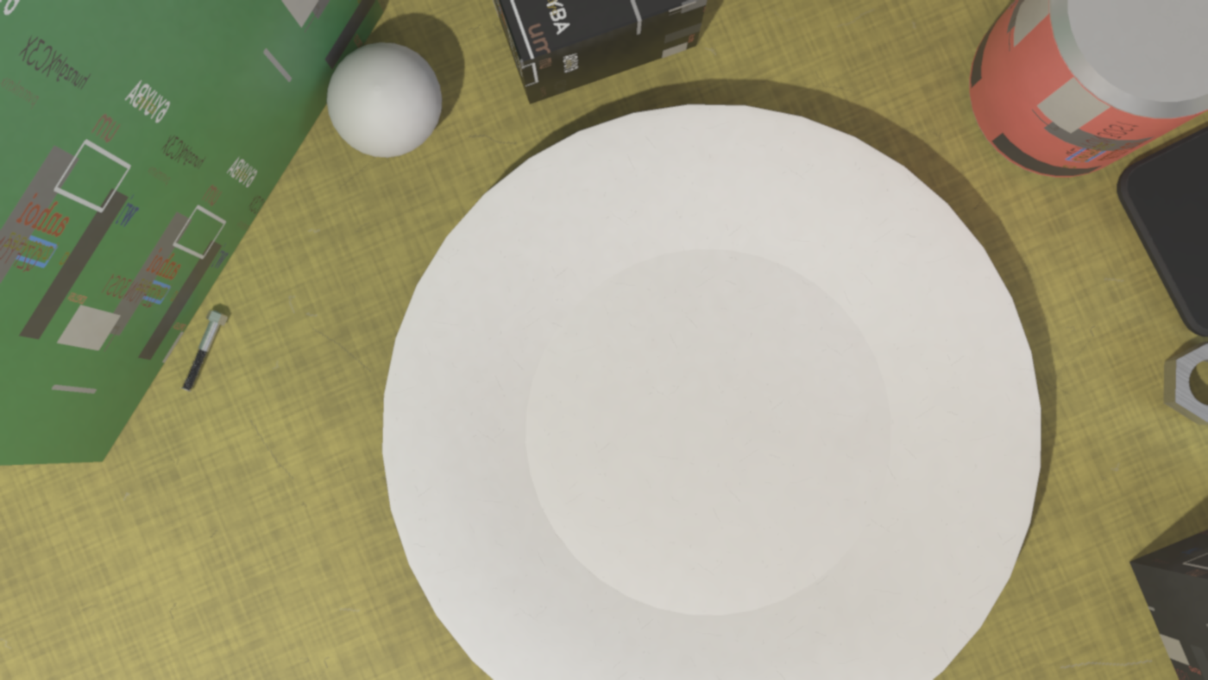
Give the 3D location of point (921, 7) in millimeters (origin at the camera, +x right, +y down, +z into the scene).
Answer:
(115, -121, 631)

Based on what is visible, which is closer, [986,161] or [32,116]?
[32,116]

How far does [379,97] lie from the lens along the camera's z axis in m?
0.59

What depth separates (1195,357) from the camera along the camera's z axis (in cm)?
60.9

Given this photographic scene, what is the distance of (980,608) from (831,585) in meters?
0.05

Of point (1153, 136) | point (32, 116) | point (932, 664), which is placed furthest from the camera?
point (932, 664)

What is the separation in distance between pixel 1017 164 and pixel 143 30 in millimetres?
325

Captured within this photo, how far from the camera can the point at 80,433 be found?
57.4 centimetres

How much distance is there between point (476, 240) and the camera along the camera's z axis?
1.983ft

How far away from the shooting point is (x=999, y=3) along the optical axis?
0.63 m

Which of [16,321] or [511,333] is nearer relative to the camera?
[16,321]

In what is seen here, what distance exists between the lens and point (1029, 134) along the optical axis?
1.907ft

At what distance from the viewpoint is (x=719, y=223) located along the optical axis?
61.9 centimetres

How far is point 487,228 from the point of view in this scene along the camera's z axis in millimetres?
605

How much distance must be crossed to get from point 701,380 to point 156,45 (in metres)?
0.25

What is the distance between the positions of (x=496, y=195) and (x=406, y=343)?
6.0 cm

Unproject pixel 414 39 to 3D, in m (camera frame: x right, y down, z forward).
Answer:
(-0.069, -0.109, 0.630)
